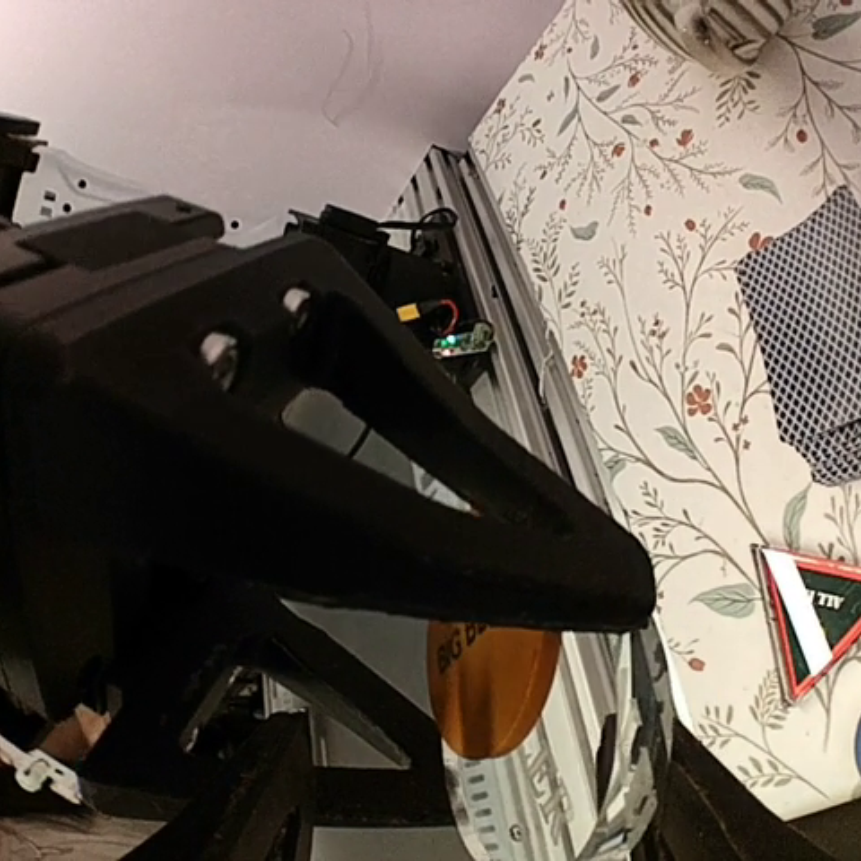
Spin the picture a full turn in its own plane. Which side of the orange disc is the red-and-black triangular plaque on then, left or right? right
If the robot clears objects from left to right in the image, which does it pick first, the orange disc or the red-and-black triangular plaque? the orange disc
Would a student be correct in claiming the camera is closer to the red-and-black triangular plaque than to the orange disc? no
